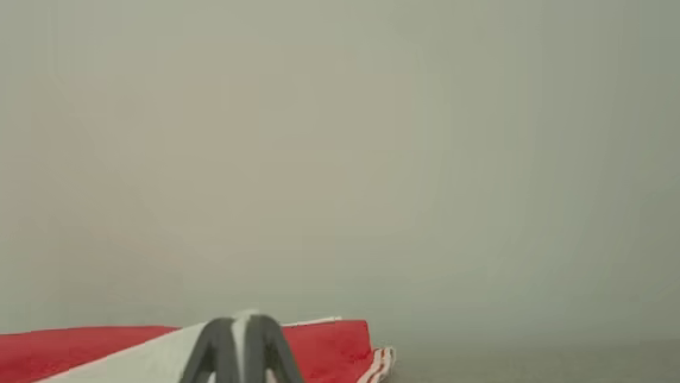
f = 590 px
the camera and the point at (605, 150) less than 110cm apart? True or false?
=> true
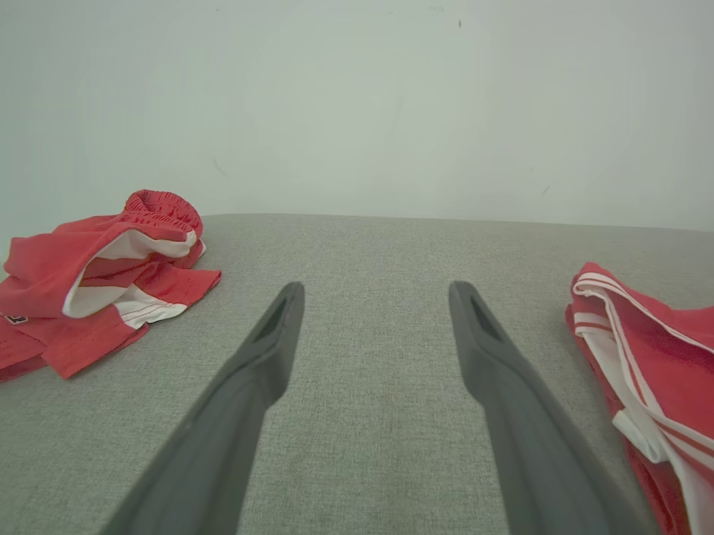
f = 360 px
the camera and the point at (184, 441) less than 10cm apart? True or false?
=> true
